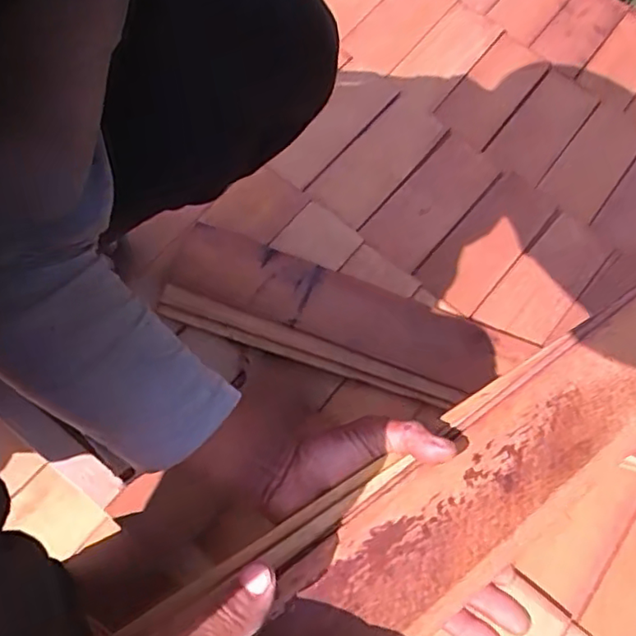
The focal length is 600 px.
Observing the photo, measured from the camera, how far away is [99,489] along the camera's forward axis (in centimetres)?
54.7

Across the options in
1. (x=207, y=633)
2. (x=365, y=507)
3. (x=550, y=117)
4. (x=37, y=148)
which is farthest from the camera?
(x=550, y=117)

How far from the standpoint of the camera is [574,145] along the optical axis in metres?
0.810

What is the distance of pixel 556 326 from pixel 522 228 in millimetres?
133

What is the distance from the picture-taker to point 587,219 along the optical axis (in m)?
0.763

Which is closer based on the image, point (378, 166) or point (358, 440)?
point (358, 440)

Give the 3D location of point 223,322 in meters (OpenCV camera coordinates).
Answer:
(-0.102, 0.005, 0.642)

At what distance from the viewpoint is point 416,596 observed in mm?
357

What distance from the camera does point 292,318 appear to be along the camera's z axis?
64.9 cm

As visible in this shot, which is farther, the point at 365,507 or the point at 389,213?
the point at 389,213

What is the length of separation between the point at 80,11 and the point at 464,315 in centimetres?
51.1

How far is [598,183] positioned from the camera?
79.3cm

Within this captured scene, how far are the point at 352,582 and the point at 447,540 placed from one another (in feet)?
0.212

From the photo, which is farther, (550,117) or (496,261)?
(550,117)

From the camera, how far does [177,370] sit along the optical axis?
0.391 metres

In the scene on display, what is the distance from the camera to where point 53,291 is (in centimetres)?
36.4

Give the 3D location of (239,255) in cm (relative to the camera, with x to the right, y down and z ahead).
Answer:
(-8.7, -6.9, 66.1)

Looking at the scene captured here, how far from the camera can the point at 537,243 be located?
2.464 feet

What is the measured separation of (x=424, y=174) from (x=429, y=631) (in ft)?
1.794

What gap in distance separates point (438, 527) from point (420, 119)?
57.5 cm

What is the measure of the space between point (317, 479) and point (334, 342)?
27.6 cm

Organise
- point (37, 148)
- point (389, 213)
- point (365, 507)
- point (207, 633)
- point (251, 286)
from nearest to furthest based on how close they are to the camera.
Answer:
1. point (207, 633)
2. point (37, 148)
3. point (365, 507)
4. point (251, 286)
5. point (389, 213)

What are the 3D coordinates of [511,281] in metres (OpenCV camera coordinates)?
(0.232, -0.044, 0.716)
